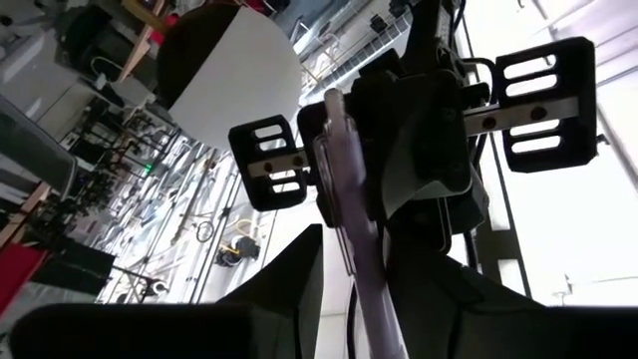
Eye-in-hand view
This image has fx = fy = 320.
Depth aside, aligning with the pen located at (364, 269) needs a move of 4 mm to the right and 9 mm down.
